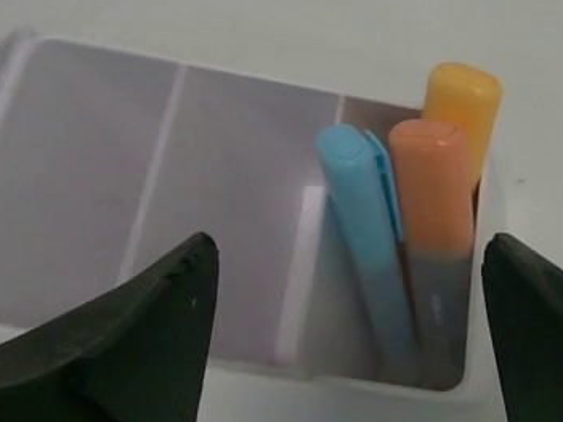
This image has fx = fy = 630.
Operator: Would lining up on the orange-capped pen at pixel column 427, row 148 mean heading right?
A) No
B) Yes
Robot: B) Yes
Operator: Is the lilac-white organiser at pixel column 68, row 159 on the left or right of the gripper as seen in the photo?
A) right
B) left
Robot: B) left
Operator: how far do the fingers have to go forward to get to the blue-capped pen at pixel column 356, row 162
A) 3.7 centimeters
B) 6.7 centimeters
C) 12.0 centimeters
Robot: A) 3.7 centimeters
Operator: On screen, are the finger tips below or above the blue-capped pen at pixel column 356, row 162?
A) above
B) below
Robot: B) below
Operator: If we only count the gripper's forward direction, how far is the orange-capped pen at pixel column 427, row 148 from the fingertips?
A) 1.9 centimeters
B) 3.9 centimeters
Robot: B) 3.9 centimeters
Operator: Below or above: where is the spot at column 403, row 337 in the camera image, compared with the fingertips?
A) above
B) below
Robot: B) below
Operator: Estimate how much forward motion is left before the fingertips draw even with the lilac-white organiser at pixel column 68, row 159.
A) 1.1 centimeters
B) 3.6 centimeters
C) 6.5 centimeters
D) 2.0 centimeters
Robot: C) 6.5 centimeters
